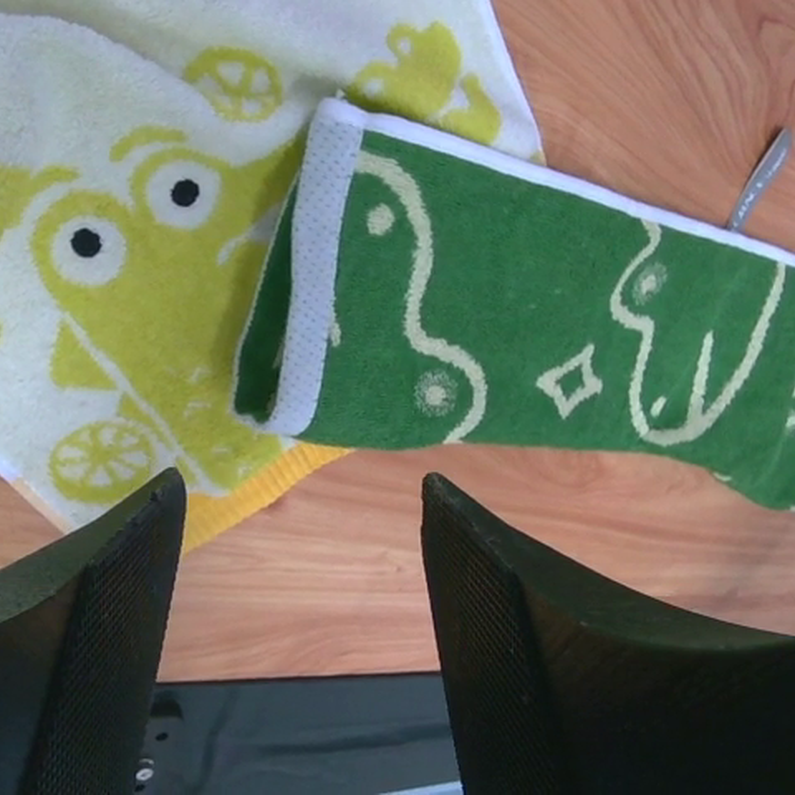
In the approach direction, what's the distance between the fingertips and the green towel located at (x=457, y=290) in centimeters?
11.8 centimetres
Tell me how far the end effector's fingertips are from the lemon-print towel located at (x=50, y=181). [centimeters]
12.2 centimetres
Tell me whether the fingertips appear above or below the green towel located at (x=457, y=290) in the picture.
below
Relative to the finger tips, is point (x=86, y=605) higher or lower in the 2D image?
lower
